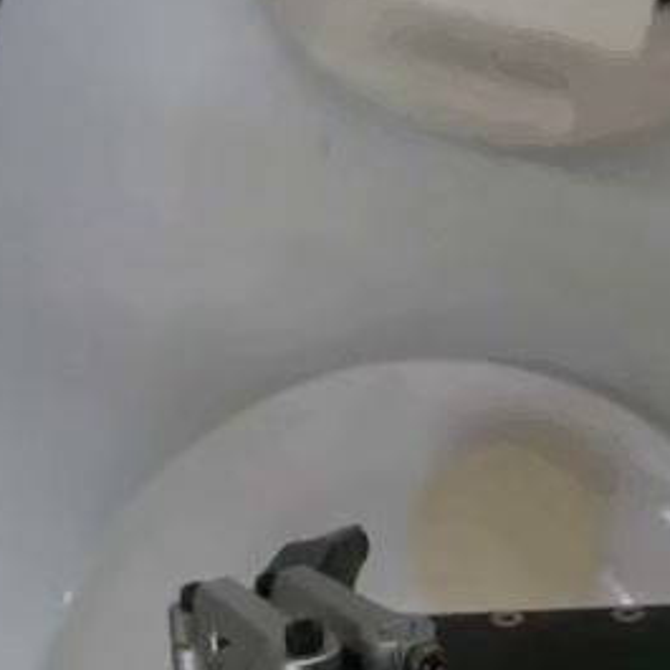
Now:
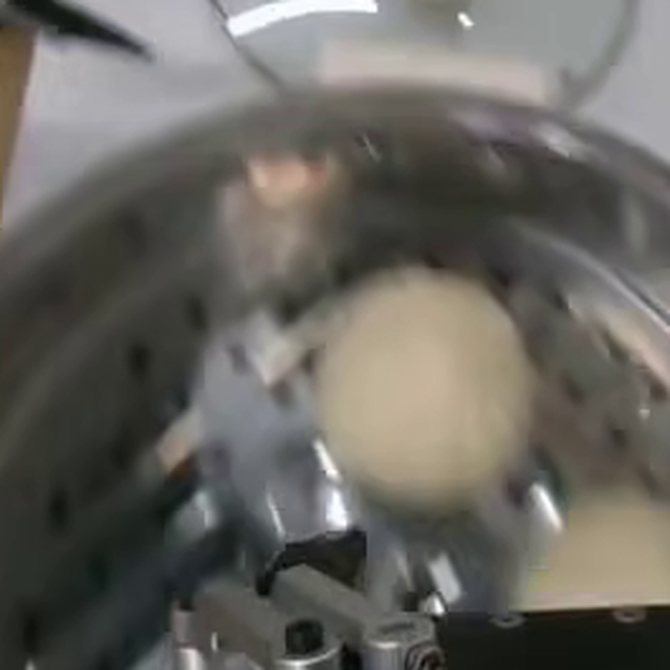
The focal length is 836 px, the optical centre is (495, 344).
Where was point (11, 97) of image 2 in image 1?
out of view
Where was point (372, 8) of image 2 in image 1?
out of view
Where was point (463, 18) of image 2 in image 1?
out of view
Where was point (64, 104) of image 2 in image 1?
out of view
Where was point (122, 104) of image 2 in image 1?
out of view
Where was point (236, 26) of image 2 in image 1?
out of view
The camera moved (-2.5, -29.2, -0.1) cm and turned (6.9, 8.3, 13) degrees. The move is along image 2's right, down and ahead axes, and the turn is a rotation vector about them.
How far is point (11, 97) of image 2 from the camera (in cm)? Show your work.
Match in image 1: out of view, so can't triangulate
Depth by eye ≈ 122.4 cm
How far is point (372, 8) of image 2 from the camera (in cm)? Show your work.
Match in image 1: out of view, so can't triangulate
Depth by eye ≈ 50.3 cm
